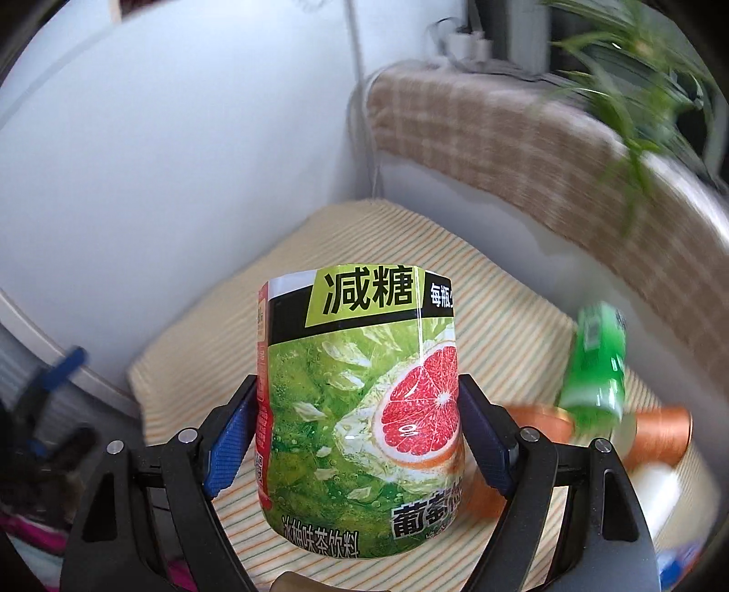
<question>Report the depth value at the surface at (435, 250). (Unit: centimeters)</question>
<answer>That's 34.5 centimeters.</answer>
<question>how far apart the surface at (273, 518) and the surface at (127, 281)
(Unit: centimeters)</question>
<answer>Looks like 40.6 centimeters.</answer>
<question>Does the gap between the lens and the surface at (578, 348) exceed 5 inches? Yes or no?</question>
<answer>Yes</answer>
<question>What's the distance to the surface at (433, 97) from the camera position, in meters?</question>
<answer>Approximately 0.283 meters.</answer>
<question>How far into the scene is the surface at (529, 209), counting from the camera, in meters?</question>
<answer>It's about 0.282 meters away.</answer>
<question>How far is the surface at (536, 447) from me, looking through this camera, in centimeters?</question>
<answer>It's about 6.2 centimeters away.</answer>
